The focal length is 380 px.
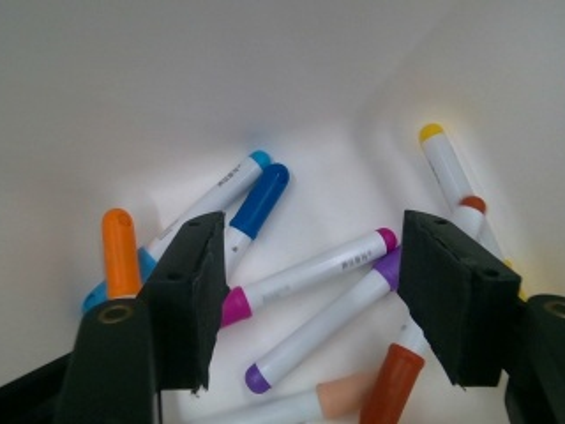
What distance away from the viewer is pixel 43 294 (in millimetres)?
183

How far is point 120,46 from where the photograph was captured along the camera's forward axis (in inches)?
5.79

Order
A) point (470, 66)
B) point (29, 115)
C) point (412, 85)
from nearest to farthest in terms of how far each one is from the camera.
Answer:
1. point (29, 115)
2. point (470, 66)
3. point (412, 85)

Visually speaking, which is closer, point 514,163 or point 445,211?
point 514,163

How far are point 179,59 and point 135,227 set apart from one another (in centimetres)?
11.1

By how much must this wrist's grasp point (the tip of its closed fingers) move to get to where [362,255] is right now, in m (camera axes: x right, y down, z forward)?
(0.038, 0.016, 0.107)

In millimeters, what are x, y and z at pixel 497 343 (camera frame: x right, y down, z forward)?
(41, 25, 73)

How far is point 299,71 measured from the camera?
18.8 centimetres

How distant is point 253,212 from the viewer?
22.1 centimetres

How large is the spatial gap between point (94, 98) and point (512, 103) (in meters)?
0.193

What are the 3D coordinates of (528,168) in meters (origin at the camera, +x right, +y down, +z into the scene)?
(0.121, -0.021, 0.188)

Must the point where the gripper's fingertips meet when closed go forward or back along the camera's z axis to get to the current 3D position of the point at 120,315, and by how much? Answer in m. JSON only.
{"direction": "back", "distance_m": 0.044}

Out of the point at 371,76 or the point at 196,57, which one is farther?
the point at 371,76

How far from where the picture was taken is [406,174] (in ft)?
0.774

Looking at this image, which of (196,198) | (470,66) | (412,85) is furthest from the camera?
(196,198)

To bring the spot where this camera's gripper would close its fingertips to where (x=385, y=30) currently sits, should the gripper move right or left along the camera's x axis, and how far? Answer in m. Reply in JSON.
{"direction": "right", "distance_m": 0.040}

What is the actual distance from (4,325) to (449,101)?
243 mm

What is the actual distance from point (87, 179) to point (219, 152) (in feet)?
0.244

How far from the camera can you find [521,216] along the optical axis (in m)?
0.200

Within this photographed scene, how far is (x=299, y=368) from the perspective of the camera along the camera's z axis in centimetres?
20.7

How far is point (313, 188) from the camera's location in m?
0.237

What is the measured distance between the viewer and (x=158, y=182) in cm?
23.1

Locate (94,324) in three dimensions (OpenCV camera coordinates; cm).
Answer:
(-3.3, 2.0, 6.6)

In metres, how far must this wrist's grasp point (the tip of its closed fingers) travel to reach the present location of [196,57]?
0.100

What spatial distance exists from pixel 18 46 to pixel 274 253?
0.152m

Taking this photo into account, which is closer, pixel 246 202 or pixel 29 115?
pixel 29 115

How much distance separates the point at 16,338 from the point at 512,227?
0.805ft
